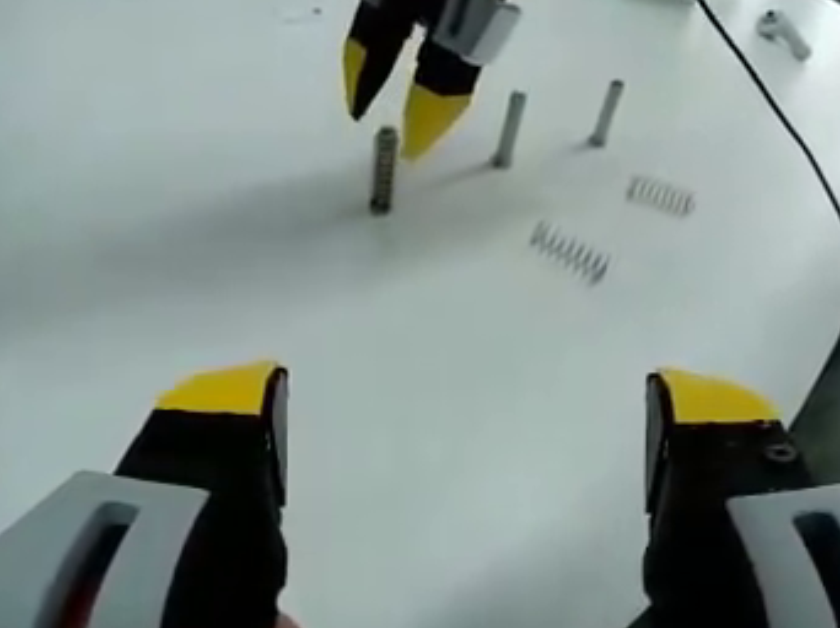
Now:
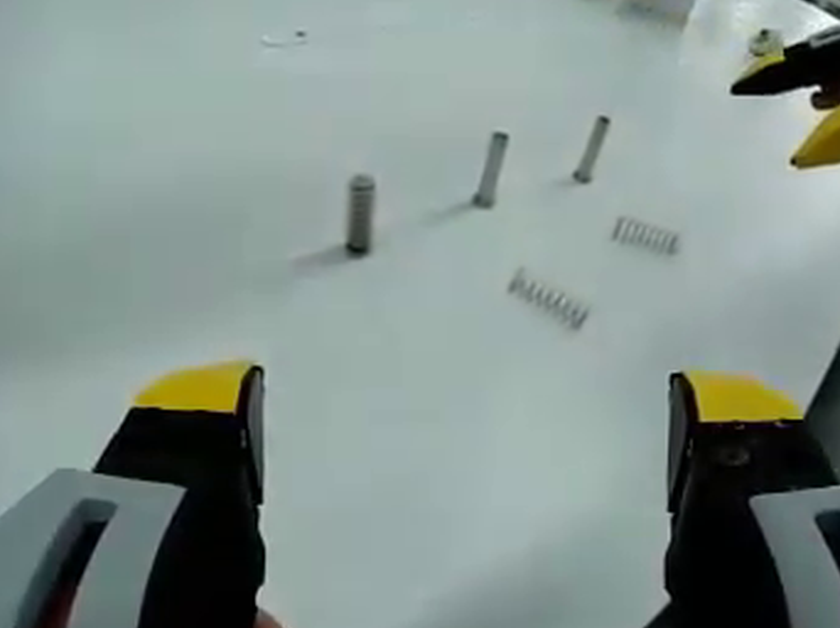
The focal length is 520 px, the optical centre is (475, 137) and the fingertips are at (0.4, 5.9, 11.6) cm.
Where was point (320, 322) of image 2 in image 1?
[341, 281]
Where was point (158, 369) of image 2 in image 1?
[181, 355]
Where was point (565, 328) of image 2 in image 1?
[585, 281]
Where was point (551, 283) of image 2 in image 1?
[571, 236]
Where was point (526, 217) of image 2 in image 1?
[543, 177]
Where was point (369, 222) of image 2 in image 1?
[392, 178]
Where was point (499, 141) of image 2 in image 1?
[517, 101]
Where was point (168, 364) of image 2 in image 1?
[191, 348]
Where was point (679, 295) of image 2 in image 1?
[694, 252]
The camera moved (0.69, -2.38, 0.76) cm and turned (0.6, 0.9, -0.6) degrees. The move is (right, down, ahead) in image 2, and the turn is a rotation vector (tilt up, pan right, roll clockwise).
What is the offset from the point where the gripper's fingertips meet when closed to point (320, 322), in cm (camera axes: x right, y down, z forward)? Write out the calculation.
In image 1: (341, 281)
Lens distortion: too large to triangulate
Estimated depth: about 26.7 cm
Right of the camera: about -8.6 cm
Down from the camera: about 10.3 cm
From the fingertips = (right, down, depth) - fingertips = (-8.6, 10.3, 26.7) - (0.4, 5.9, 11.6) = (-9.0, 4.4, 15.1) cm
Between the fingers? no
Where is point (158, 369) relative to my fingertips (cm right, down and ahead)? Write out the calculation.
In image 1: (181, 355)
Lens distortion: too large to triangulate
Estimated depth: about 21.4 cm
Right of the camera: about -16.5 cm
Down from the camera: about 12.1 cm
From the fingertips = (right, down, depth) - fingertips = (-16.5, 12.1, 21.4) - (0.4, 5.9, 11.6) = (-16.9, 6.2, 9.8) cm
Between the fingers? no
